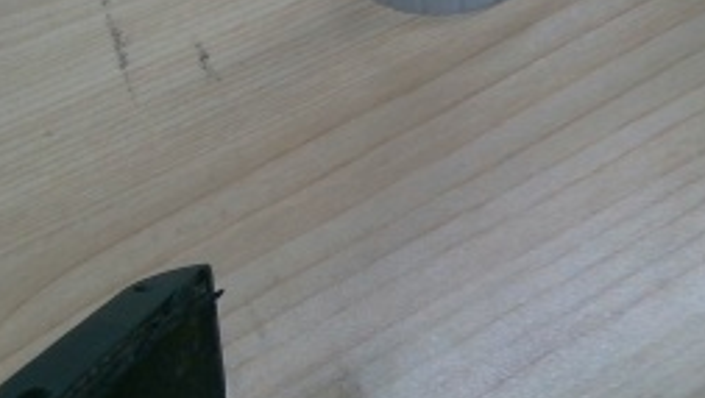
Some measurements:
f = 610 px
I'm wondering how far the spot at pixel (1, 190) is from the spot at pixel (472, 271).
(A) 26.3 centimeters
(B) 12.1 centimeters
(B)
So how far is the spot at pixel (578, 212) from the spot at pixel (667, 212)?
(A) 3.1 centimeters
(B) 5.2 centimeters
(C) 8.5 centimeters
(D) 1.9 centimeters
(D)
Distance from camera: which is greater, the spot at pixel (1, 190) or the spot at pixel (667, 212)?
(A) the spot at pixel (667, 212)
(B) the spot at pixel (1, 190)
(B)
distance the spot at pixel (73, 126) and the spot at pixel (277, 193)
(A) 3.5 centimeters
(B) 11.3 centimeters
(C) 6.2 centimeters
(C)
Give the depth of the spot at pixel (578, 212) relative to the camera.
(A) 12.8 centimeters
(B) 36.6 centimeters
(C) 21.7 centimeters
(A)
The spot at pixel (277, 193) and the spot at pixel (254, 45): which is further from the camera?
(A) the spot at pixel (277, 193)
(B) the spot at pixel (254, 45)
(B)
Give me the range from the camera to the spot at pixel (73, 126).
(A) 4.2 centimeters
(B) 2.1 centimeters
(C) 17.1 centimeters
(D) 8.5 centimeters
(C)
